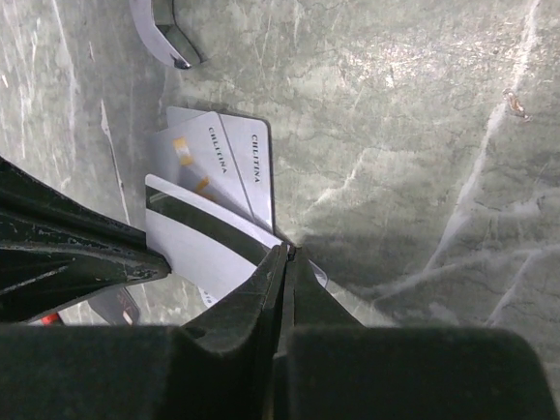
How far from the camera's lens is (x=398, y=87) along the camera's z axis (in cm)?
10.5

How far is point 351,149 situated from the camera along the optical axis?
12.2 centimetres

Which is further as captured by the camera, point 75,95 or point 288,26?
point 75,95

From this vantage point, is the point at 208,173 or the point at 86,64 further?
the point at 86,64

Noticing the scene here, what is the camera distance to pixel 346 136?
122 mm

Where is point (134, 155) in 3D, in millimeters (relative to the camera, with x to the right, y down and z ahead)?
(-76, -29, 225)

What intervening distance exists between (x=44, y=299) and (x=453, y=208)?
7.30 inches

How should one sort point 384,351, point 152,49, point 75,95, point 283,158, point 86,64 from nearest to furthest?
point 384,351
point 283,158
point 152,49
point 86,64
point 75,95

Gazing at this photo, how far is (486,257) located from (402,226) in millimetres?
24

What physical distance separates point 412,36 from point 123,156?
182mm

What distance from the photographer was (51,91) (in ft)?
0.929

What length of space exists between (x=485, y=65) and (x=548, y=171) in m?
0.027

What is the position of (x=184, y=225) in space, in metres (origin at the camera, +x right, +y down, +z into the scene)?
(-0.042, 0.007, 0.188)

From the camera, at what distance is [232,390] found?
5.0 centimetres

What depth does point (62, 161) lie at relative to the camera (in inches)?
12.34

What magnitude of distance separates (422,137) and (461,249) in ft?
0.101

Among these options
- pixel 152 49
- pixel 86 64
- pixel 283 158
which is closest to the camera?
pixel 283 158

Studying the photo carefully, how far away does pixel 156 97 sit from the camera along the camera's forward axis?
0.625 feet

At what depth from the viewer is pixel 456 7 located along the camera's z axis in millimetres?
88

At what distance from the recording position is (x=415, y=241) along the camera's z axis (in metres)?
0.117

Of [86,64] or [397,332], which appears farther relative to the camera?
[86,64]

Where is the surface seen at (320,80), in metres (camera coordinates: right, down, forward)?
(0.012, -0.038, 0.122)
